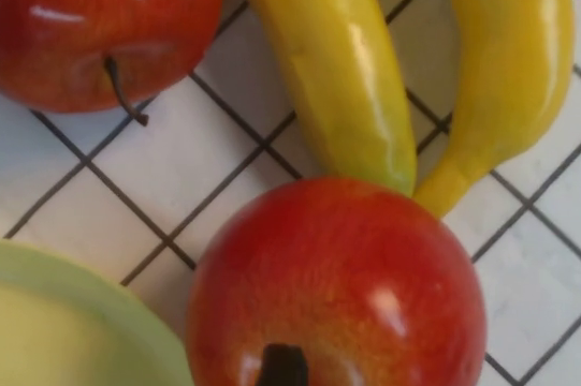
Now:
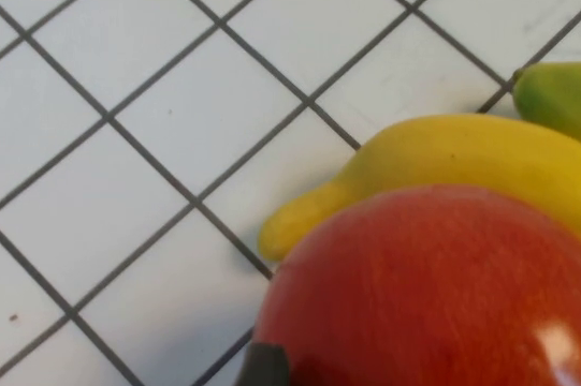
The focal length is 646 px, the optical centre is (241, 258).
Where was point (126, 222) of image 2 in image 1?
out of view
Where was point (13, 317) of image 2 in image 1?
out of view
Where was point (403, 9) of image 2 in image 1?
out of view
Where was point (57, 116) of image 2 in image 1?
out of view
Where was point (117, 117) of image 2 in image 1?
out of view
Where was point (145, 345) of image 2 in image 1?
out of view
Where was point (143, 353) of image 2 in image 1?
out of view
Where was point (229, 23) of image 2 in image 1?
out of view
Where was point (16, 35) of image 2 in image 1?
out of view
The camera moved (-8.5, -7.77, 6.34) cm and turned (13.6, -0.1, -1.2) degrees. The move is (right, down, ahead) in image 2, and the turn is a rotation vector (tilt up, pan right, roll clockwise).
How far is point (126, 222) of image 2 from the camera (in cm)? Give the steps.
Same point in image 1: out of view, so can't triangulate
Estimated depth ≈ 19.5 cm
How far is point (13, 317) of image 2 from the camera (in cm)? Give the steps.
Same point in image 1: out of view, so can't triangulate
Estimated depth ≈ 18.9 cm
